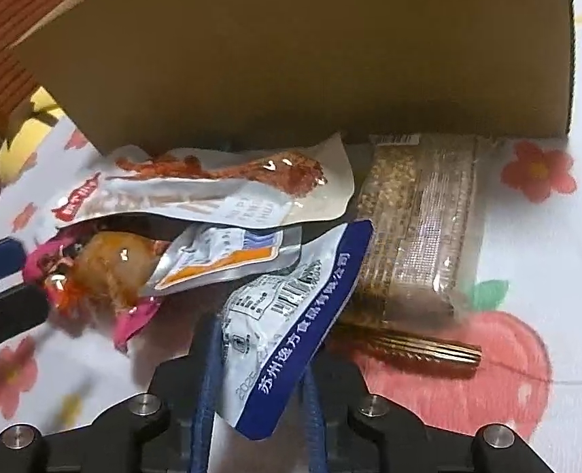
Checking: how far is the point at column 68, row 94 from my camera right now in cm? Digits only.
23.5
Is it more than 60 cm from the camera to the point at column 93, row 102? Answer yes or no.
no
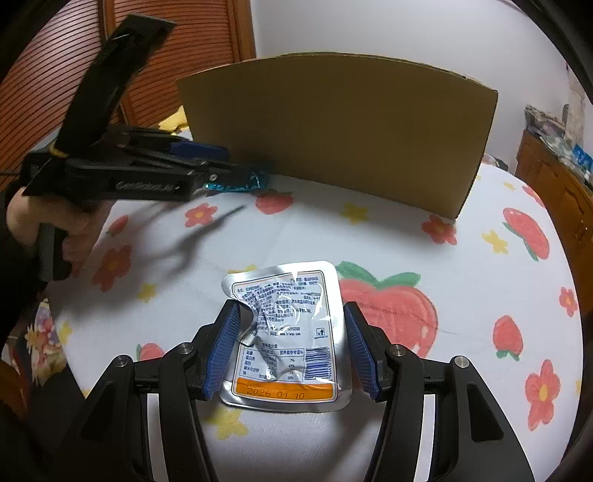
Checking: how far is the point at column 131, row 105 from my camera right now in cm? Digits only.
56.7
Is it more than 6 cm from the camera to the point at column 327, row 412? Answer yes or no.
yes
